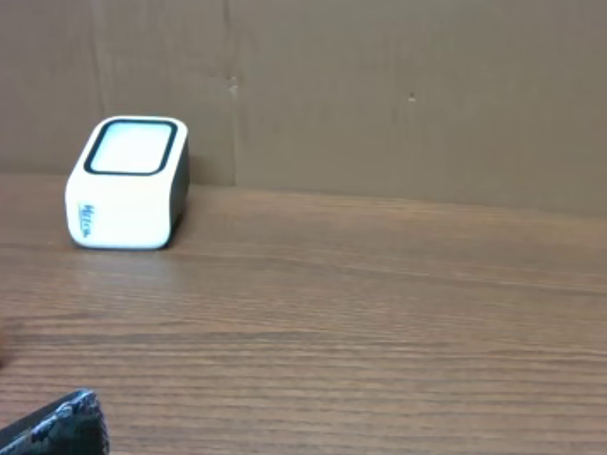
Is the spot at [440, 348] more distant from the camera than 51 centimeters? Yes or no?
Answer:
no
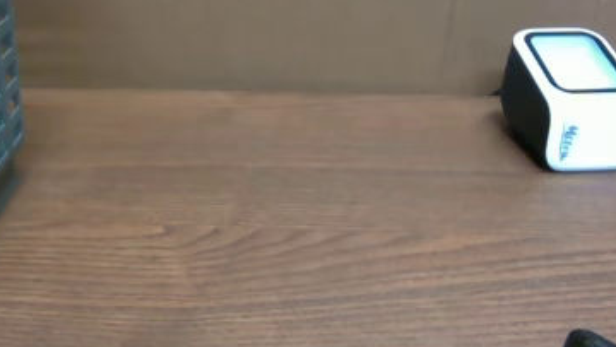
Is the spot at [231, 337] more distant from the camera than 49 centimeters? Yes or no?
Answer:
no
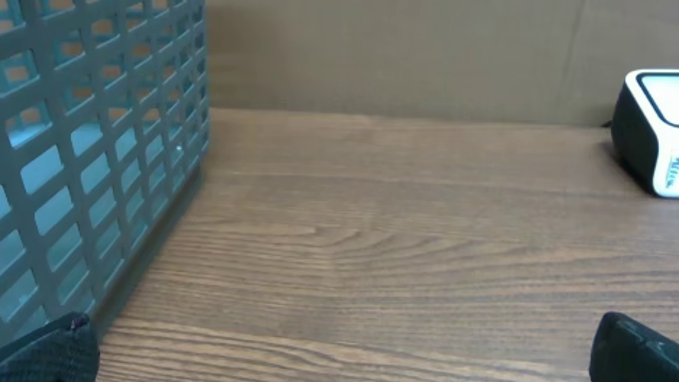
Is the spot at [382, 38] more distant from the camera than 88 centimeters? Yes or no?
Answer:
no
